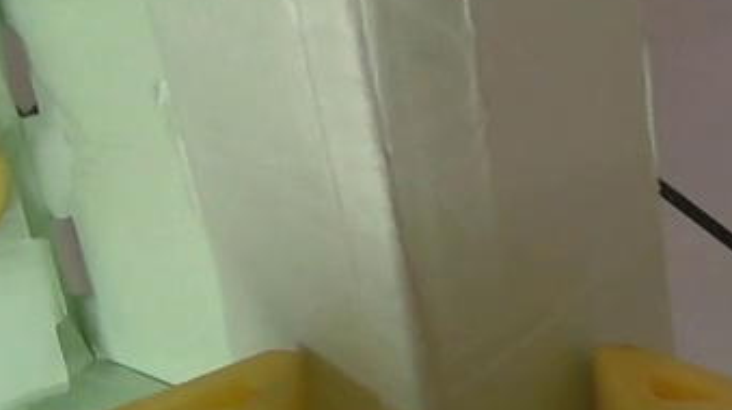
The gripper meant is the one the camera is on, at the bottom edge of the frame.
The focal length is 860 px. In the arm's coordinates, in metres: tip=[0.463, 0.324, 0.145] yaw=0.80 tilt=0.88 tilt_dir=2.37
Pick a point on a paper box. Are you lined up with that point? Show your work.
Paper box: pixel (335, 126)
Spot straight below the gripper: (448, 394)
Offset right in the picture ~ -0.010 m
Offset up in the picture ~ 0.022 m
Picture right, in the arm's axes = (cos(yaw), sin(yaw)) = (cos(0.80), sin(0.80)) = (0.697, 0.717)
Picture up, in the arm's axes = (-sin(yaw), cos(yaw)) = (-0.717, 0.697)
Move = offset right * picture right + offset up * picture up = -0.010 * (0.697, 0.717) + 0.022 * (-0.717, 0.697) = (-0.023, 0.008) m
New position = tip + move = (0.463, 0.324) + (-0.023, 0.008) = (0.440, 0.332) m
Length of the move = sqrt((-0.023)**2 + 0.008**2) = 0.024 m
Lined up (within 0.02 m)? 0.024 >= 0.02, so no
